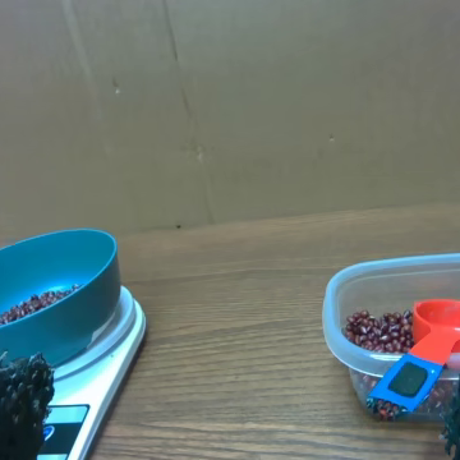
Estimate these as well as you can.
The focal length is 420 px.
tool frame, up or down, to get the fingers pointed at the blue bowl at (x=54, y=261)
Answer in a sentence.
In the gripper's own frame, pointing straight at the blue bowl at (x=54, y=261) requires the gripper to move down.
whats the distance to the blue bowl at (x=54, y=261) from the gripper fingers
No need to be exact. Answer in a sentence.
From the end effector fingertips to the blue bowl at (x=54, y=261) it is 408 mm.
